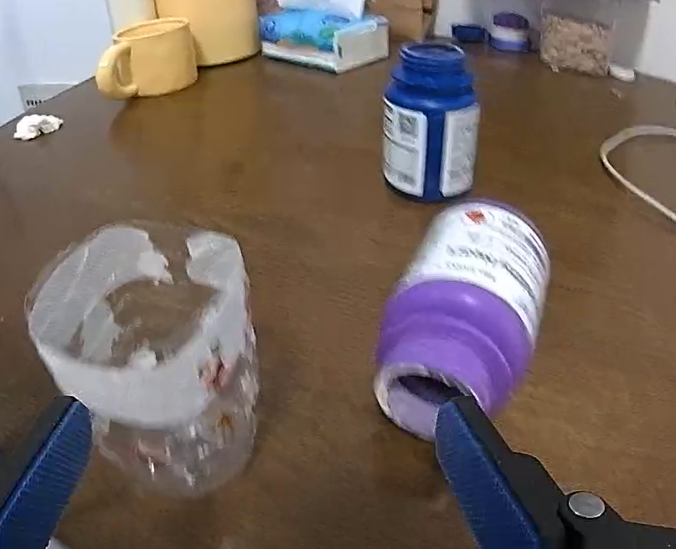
<question>Give the pixel coordinates of the brown table.</question>
<answer>(649, 447)</answer>
<question>I want to know how far the blue bottle is from the camera. A rough figure will do. Reply in plain English.</question>
<answer>The camera sees the blue bottle at a depth of 308 millimeters.</answer>
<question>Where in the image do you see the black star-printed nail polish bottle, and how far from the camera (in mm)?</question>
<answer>This image doesn't seem to have a black star-printed nail polish bottle in it.</answer>
<question>is there a yellow mug here</question>
<answer>Yes</answer>
